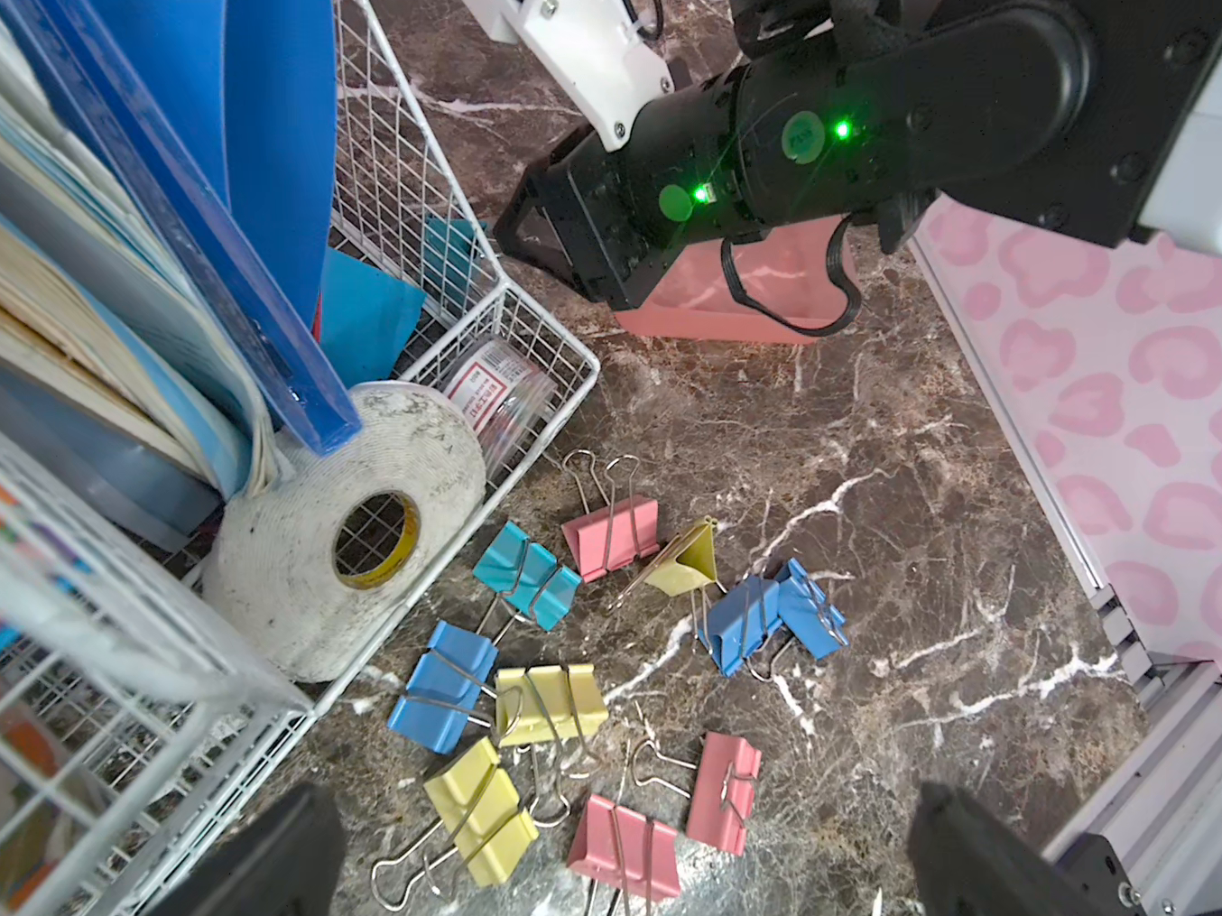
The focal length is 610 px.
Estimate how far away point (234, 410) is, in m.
0.206
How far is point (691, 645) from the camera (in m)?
0.352
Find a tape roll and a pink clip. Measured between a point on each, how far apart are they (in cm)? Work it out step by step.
Tape roll: at (305, 611), depth ≈ 22.9 cm
Pink clip: at (606, 821), depth ≈ 29.9 cm
Gap across the image ≈ 15.8 cm
Depth gap = 29.9 - 22.9 = 7.0 cm
Straight-line distance = √(gap across the image² + depth gap²) = √(15.8² + 7.0²) = 17.3 cm
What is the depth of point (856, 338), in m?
0.476
